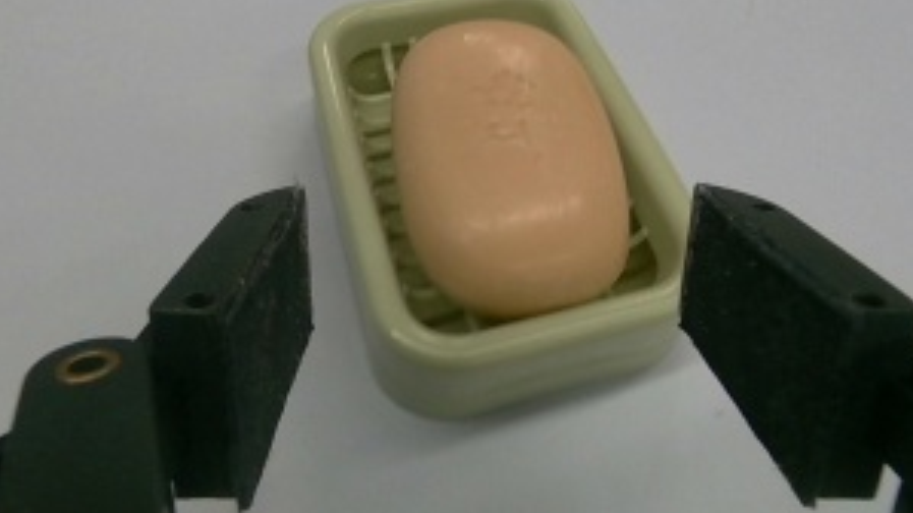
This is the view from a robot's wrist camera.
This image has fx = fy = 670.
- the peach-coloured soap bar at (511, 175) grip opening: 5.6 cm
